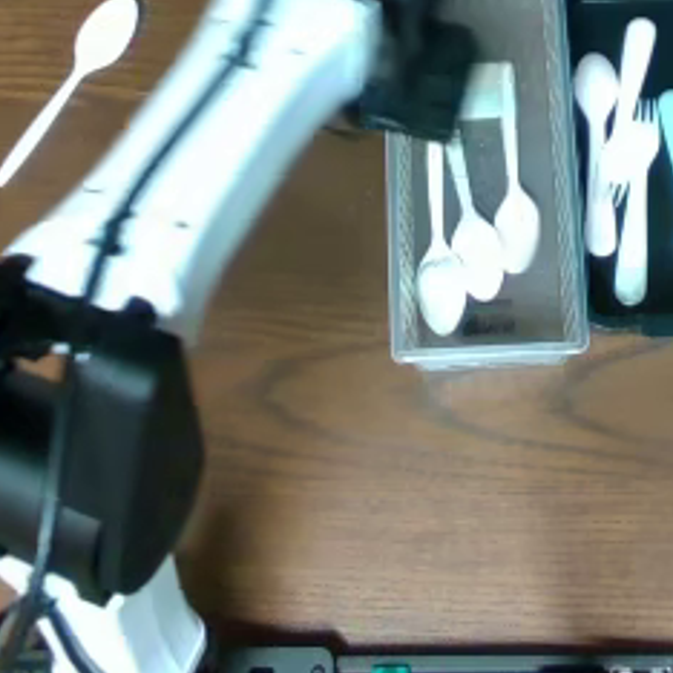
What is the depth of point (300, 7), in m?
0.535
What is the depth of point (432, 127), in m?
0.738
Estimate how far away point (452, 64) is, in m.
0.744
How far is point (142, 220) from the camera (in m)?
0.469
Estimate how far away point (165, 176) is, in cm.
48.1
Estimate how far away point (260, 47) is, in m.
0.521
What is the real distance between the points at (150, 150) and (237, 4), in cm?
8.0
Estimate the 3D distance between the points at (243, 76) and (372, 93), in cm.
19.7
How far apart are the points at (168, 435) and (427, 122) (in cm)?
30.8
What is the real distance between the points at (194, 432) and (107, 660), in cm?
15.8
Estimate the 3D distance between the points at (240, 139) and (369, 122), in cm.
24.9
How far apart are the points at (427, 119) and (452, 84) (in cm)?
2.5
